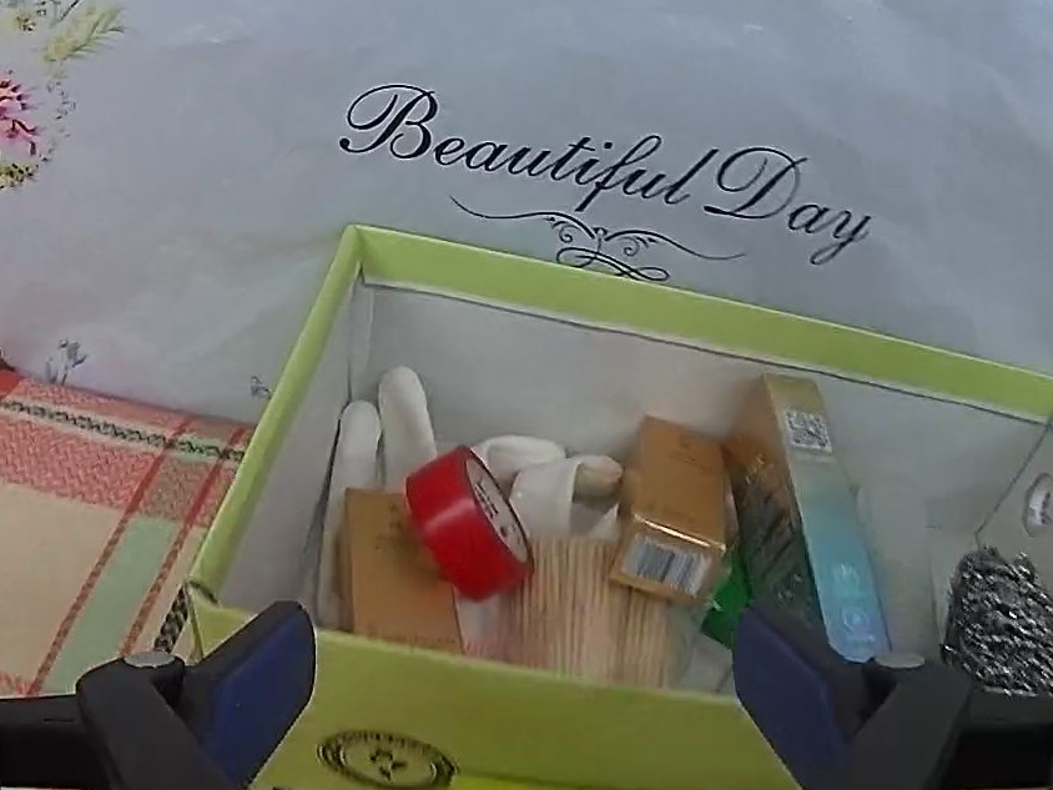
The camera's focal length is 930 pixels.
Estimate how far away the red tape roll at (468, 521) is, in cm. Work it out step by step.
Physical span ≈ 4.6 cm
Edge pixels: (429, 462), (506, 592)
Span in the image = √((506 − 429)² + (592 − 462)²) = 151 px
Depth = focal length × physical span / span in the image = 930 × 4.6 / 151 = 28.3 cm
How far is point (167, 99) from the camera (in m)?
0.279
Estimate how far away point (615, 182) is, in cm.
29.1
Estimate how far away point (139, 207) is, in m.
0.306
